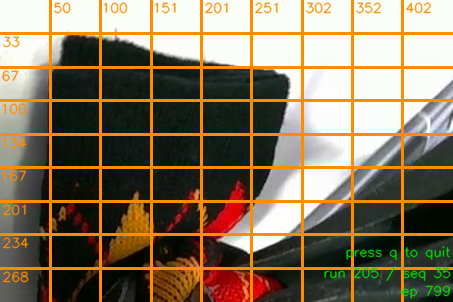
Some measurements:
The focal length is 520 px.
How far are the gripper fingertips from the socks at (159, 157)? 3.8 centimetres
